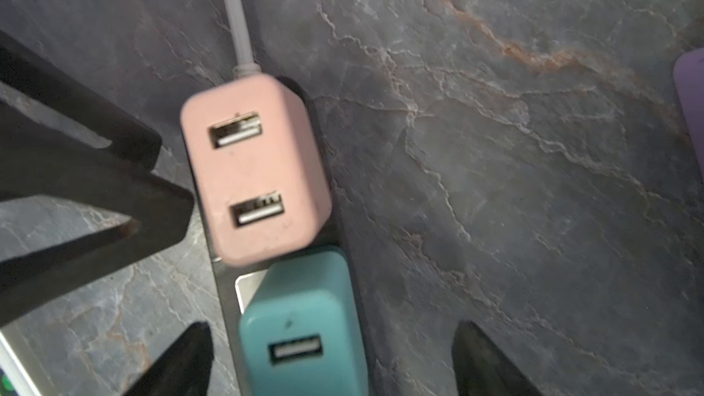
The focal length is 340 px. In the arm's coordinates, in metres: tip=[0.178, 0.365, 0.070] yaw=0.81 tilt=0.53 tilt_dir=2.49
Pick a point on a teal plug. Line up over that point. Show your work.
Teal plug: pixel (302, 360)
Where the gripper would land: (327, 342)
Gap right in the picture ~ -0.005 m
Gap up in the picture ~ 0.004 m
Picture right, in the arm's axes = (cos(yaw), sin(yaw)) = (cos(0.81), sin(0.81)) = (0.689, 0.724)
Picture up, in the arm's axes = (-sin(yaw), cos(yaw)) = (-0.724, 0.689)
Move = gap right * picture right + gap up * picture up = -0.005 * (0.689, 0.724) + 0.004 * (-0.724, 0.689) = (-0.006, -0.001) m
New position = tip + move = (0.178, 0.365) + (-0.006, -0.001) = (0.172, 0.364) m
Distance to move = sqrt((-0.006)**2 + (-0.001)**2) = 0.006 m
Already lined up (within 0.02 m)? 0.006 < 0.02, so yes
